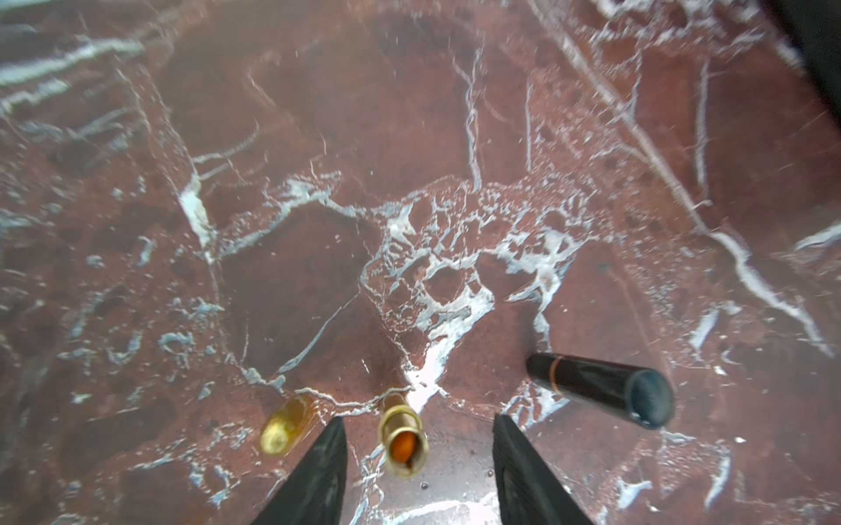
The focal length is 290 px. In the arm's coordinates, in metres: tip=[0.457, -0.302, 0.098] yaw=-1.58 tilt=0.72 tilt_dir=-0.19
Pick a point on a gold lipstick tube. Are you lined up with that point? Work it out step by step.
Gold lipstick tube: pixel (402, 443)
Going straight down, the gripper lands at: (399, 388)
Offset right in the image: about -0.003 m
Offset up in the image: about -0.012 m
Image right, in the arm's axes = (cos(yaw), sin(yaw)) = (cos(-1.58), sin(-1.58)) = (-0.009, -1.000)
Image up, in the arm's axes = (-sin(yaw), cos(yaw)) = (1.000, -0.009)
Move = offset right * image right + offset up * image up = -0.003 * (-0.009, -1.000) + (-0.012) * (1.000, -0.009) = (-0.012, 0.003) m
Target = tip + move = (0.457, -0.302) + (-0.012, 0.003) = (0.445, -0.299) m
Distance to move = sqrt((-0.012)^2 + 0.003^2) = 0.012 m
Lined up (within 0.02 m)? 0.012 < 0.02, so yes
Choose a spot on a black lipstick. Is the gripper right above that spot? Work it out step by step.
Black lipstick: pixel (600, 391)
Going straight down, the gripper lands at: (399, 388)
Offset right in the image: about 0.077 m
Offset up in the image: about 0.006 m
Image right, in the arm's axes = (cos(yaw), sin(yaw)) = (cos(-1.58), sin(-1.58)) = (-0.009, -1.000)
Image up, in the arm's axes = (-sin(yaw), cos(yaw)) = (1.000, -0.009)
Move = offset right * image right + offset up * image up = 0.077 * (-0.009, -1.000) + 0.006 * (1.000, -0.009) = (0.005, -0.077) m
Target = tip + move = (0.457, -0.302) + (0.005, -0.077) = (0.462, -0.379) m
Distance to move = sqrt(0.005^2 + (-0.077)^2) = 0.077 m
Lined up (within 0.02 m)? 0.077 >= 0.02, so no
